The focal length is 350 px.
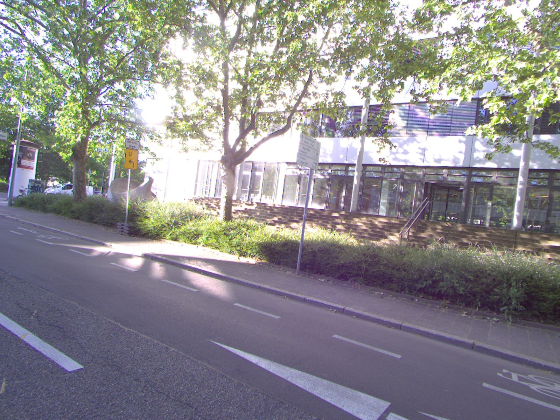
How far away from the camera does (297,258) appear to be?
9.63 metres

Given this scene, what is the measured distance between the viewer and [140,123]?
1889 cm

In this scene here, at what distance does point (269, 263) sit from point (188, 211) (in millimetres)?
4807

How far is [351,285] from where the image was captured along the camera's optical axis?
848 centimetres

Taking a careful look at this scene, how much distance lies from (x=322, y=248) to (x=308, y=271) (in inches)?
29.9

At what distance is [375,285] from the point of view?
27.2ft

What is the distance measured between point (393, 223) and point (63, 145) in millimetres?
16339

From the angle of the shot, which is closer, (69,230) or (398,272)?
(398,272)

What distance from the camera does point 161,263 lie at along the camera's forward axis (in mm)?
9330

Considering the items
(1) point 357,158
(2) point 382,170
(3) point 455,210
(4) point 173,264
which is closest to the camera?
(4) point 173,264

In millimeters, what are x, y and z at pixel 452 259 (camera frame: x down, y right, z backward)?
(1089, 3975, -7736)

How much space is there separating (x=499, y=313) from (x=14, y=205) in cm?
2381

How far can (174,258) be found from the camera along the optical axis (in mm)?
9810

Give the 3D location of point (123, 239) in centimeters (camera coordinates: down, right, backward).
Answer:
(102, -544, -1237)

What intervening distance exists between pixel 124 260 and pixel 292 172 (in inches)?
734

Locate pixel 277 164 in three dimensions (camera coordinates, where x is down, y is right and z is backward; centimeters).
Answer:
(-403, -17, -3214)

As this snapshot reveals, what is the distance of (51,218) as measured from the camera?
54.4 ft

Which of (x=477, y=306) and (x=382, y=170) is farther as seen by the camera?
(x=382, y=170)

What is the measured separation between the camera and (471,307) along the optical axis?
23.1 ft

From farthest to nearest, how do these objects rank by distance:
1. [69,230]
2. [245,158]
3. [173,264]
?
[69,230] → [245,158] → [173,264]

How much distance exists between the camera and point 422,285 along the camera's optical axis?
762cm

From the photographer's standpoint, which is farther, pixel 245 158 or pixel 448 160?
pixel 448 160

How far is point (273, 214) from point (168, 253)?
9845mm
